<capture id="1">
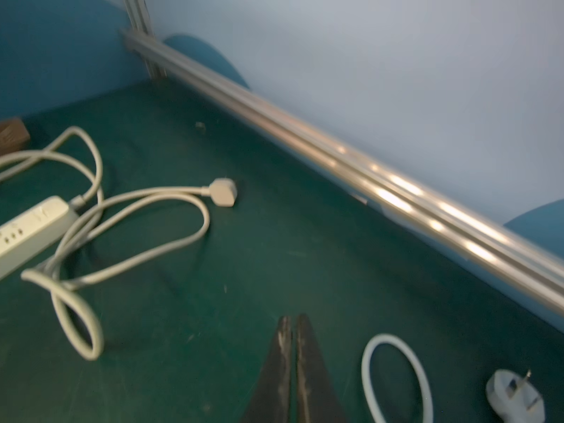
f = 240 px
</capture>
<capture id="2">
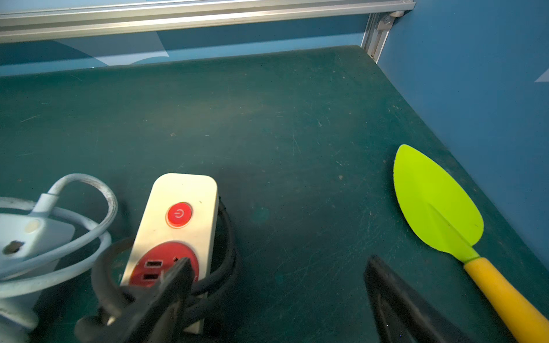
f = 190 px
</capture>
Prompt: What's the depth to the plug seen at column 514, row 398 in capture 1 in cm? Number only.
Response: 20.7

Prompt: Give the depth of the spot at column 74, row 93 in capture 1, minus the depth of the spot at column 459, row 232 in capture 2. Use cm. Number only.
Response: 35.0

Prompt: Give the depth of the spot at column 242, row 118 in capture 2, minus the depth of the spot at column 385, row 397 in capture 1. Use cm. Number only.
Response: 5.9

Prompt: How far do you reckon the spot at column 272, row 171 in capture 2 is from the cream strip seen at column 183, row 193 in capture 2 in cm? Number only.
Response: 10.7

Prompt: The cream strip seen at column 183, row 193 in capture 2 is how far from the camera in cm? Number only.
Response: 14.2

